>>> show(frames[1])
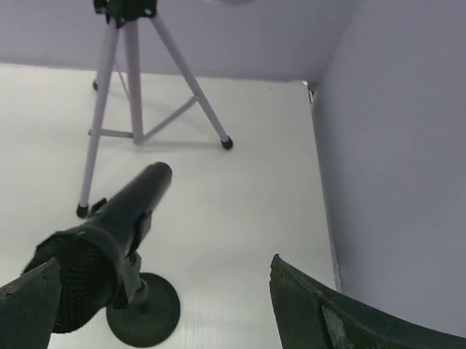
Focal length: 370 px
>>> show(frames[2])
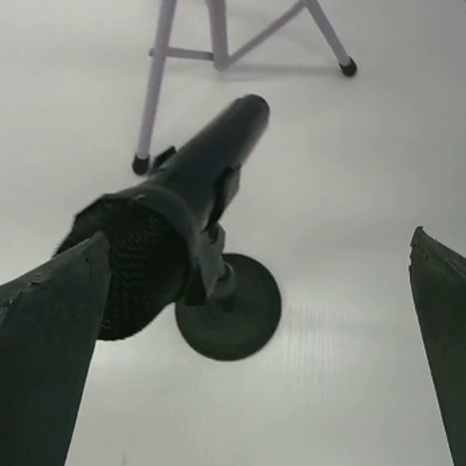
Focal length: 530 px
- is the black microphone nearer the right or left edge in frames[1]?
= left
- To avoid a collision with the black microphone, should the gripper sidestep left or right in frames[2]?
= right
